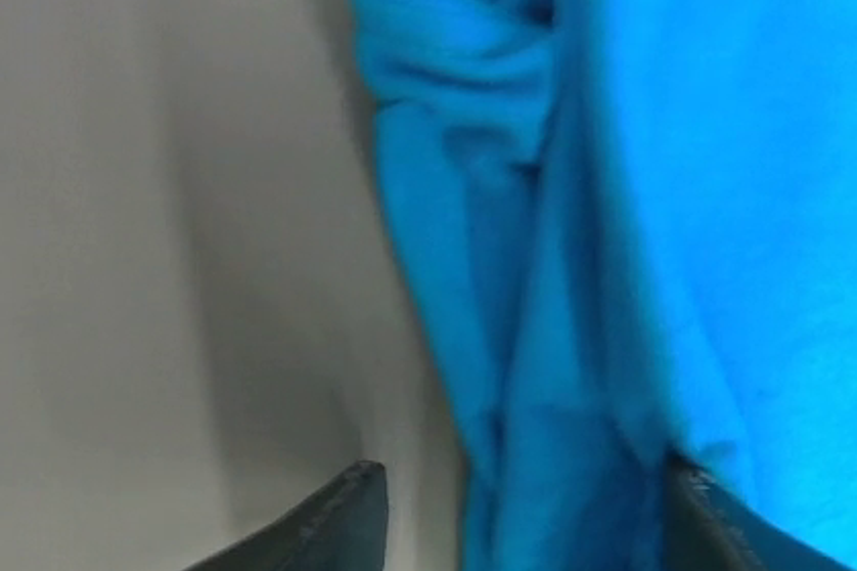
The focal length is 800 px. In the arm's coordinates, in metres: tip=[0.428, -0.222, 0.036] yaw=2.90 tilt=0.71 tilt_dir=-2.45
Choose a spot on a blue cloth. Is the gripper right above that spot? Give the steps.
Blue cloth: at (774, 181)
Spot straight below the gripper: (522, 480)
Offset right in the image ≈ 0.040 m
Offset up in the image ≈ 0.054 m
Image right, in the arm's axes = (cos(yaw), sin(yaw)) = (cos(2.90), sin(2.90)) = (-0.971, 0.239)
Image up, in the arm's axes = (-sin(yaw), cos(yaw)) = (-0.239, -0.971)
Move = offset right · image right + offset up · image up = 0.040 · (-0.971, 0.239) + 0.054 · (-0.239, -0.971) = (-0.052, -0.043) m
Goal = tip + move = (0.428, -0.222) + (-0.052, -0.043) = (0.376, -0.265) m
Distance to move = √((-0.052)² + (-0.043)²) = 0.067 m
Lined up (within 0.02 m)? 0.067 ≥ 0.02, so no
